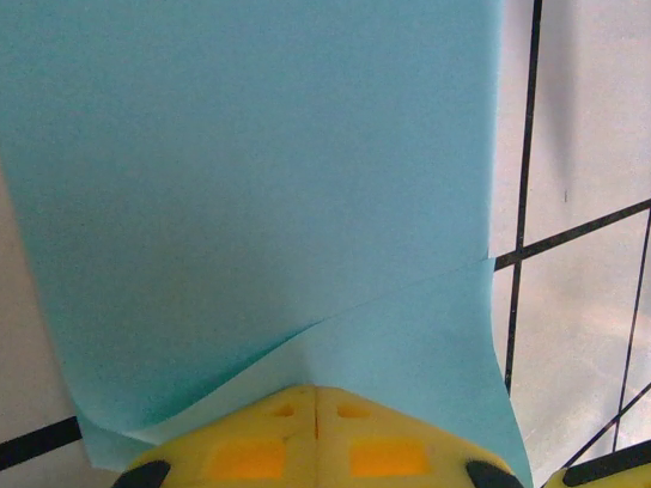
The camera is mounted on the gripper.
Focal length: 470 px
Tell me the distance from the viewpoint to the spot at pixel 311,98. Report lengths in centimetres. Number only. 8.1
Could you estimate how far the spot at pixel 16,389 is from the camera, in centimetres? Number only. 6.1
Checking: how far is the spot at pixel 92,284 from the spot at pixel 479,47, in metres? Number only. 0.093
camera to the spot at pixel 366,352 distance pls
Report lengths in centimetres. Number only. 10.3
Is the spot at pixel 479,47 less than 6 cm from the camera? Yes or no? no
